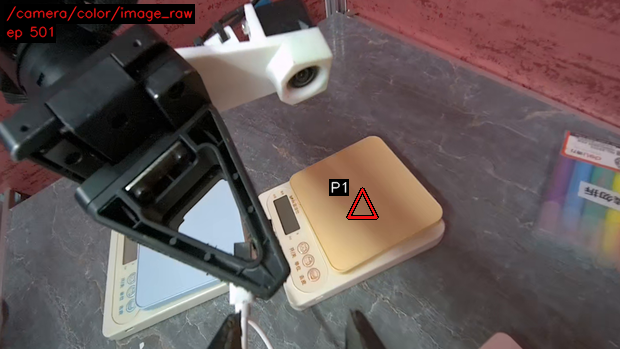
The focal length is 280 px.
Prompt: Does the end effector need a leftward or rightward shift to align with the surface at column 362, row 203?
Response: right

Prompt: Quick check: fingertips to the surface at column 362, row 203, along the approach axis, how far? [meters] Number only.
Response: 0.195

